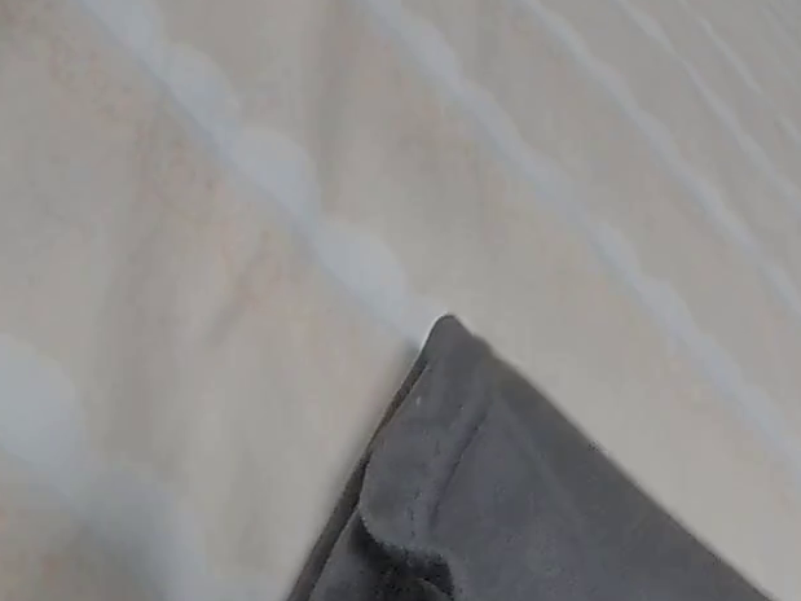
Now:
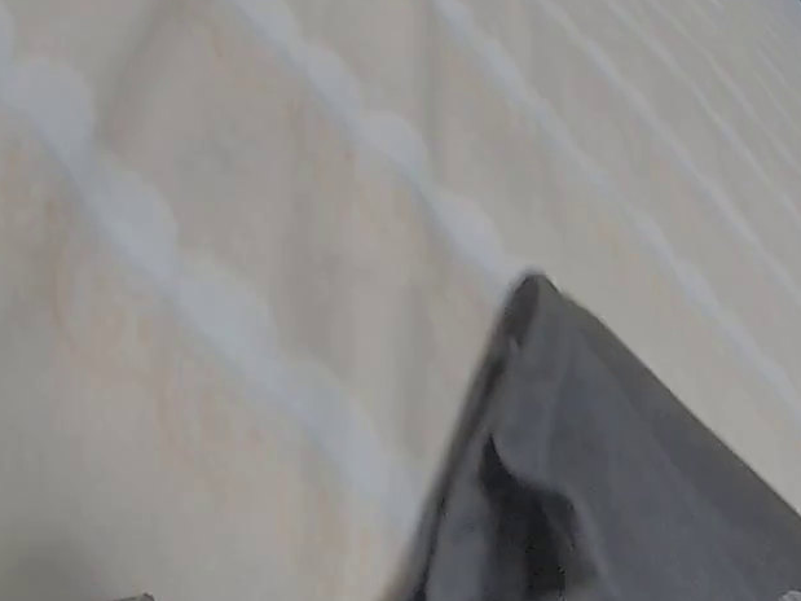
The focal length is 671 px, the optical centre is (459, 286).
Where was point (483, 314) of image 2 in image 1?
[369, 373]
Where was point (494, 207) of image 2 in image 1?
[401, 235]
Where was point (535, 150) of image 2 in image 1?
[467, 156]
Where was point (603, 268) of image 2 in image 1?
[545, 298]
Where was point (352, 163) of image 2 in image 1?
[212, 196]
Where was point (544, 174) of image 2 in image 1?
[476, 185]
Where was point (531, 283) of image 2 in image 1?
[439, 327]
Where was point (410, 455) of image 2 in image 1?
[253, 566]
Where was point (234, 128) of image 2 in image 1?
[60, 166]
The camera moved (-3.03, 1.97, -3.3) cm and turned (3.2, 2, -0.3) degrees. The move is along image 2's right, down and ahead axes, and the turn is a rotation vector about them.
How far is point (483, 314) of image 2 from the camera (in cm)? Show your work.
Match in image 1: (369, 373)
Lens distortion: small
Corrected for the turn = (369, 373) rotated by (-3.2, -2, 0.3) degrees = (344, 411)
Parallax in x = 344 − 483 = -139 px
Pixels from centre = 344 − 459 = -115 px
Depth = (focal length × move right − pixels from centre × move ahead) ÷ parallax = (671 × (-3.03) − (-115) × (-3.3)) ÷ (-139) = (-2033.13 − 379.5) ÷ (-139) = -2412.63 ÷ (-139) = 17.4 cm
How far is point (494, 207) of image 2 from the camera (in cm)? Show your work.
Match in image 1: (401, 235)
Lens distortion: small
Corrected for the turn = (401, 235) rotated by (-3.2, -2, 0.3) degrees = (378, 272)
Parallax in x = 378 − 494 = -116 px
Pixels from centre = 378 − 459 = -81 px
Depth = (focal length × move right − pixels from centre × move ahead) ÷ parallax = (671 × (-3.03) − (-81) × (-3.3)) ÷ (-116) = (-2033.13 − 267.3) ÷ (-116) = -2300.43 ÷ (-116) = 19.8 cm
